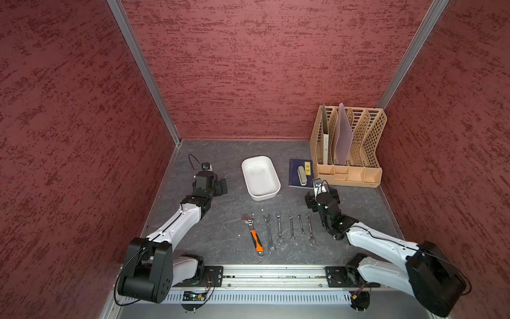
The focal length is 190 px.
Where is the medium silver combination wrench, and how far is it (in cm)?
(280, 240), 84.2 cm
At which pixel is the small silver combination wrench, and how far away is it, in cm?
(291, 223), 89.6 cm
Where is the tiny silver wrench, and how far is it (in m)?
(302, 230), 0.875 m
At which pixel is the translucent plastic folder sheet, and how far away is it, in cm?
(343, 142), 101.2 cm
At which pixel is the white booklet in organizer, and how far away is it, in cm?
(326, 136), 85.6 cm
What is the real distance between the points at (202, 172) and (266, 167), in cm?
44.9
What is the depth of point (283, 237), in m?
0.86
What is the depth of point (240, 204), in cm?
95.7
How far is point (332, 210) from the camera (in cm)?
65.1
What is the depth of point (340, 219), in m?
0.67
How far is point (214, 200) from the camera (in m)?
0.97
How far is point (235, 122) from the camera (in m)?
1.16
